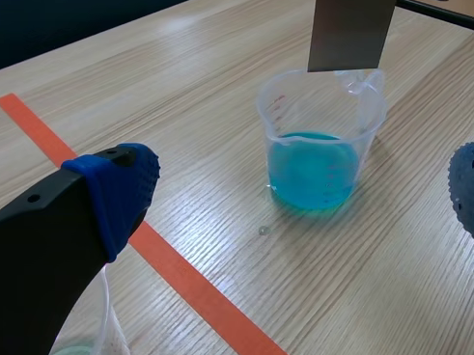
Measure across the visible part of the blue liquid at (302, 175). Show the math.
Actual size ≈ 6.7 cm
Edge pixels: (269, 175), (355, 175)
Size in pixels = 355 − 269 = 86 px
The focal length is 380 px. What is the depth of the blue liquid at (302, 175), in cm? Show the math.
Distance = focal length × actual size ÷ size in pixels = 380 × 6.7 ÷ 86 = 29.6 cm
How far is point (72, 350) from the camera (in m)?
0.228
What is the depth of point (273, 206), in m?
0.313
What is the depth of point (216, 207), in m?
0.312
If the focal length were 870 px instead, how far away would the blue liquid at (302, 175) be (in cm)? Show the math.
Distance = focal length × actual size ÷ size in pixels = 870 × 6.7 ÷ 86 = 67.8 cm
